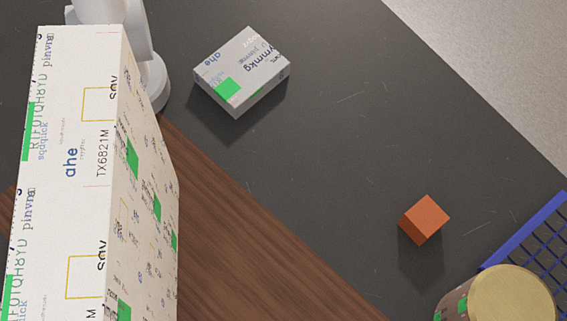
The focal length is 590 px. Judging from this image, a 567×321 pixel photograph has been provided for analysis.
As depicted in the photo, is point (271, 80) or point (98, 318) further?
point (271, 80)

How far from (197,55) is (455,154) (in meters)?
0.313

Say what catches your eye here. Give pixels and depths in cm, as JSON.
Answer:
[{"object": "box", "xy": [241, 72], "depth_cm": 65.1}, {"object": "block", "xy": [423, 220], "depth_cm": 58.5}]

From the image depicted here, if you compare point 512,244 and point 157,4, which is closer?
point 512,244

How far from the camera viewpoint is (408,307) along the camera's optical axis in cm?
58.3

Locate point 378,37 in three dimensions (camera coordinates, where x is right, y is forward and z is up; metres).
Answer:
(0.113, 0.707, 0.146)

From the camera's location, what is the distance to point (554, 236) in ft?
1.978

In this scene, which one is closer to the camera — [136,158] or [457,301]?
[136,158]

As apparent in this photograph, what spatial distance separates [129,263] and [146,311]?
0.068 metres

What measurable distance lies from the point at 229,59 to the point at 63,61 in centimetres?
31.4

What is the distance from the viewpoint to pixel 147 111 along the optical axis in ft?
1.469

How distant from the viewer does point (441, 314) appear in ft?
1.804

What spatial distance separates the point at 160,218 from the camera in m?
0.491

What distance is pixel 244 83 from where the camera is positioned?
2.119 feet

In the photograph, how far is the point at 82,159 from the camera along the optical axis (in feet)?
1.088

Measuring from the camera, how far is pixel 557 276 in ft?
1.915

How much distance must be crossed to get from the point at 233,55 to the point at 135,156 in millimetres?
290

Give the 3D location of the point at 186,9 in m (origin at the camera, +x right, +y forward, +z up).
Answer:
(-0.116, 0.713, 0.182)
